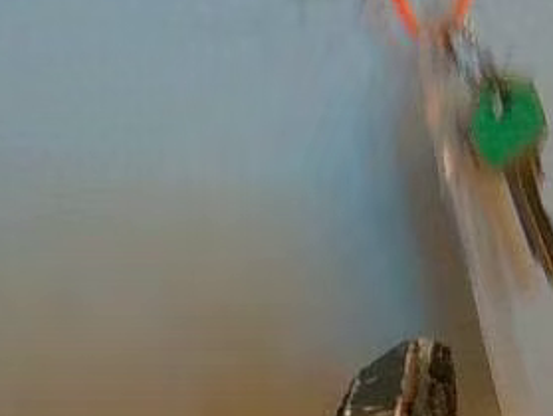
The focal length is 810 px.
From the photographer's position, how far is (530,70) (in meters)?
0.183

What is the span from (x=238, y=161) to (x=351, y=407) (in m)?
0.070

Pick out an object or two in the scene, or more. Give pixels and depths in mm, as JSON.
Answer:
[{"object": "green-headed key", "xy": [508, 127], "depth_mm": 166}]

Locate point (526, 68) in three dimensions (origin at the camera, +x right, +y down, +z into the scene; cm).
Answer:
(5.7, -3.2, 18.2)

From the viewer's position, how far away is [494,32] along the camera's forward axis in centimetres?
17.7

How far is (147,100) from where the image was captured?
142 mm

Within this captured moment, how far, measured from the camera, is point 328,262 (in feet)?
0.514

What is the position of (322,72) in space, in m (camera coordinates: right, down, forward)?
(0.009, -0.026, 0.157)

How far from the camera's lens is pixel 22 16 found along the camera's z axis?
0.133 meters

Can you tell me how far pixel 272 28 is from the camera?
0.152 metres

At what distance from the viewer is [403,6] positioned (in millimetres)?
165

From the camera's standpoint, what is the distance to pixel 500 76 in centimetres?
17.6
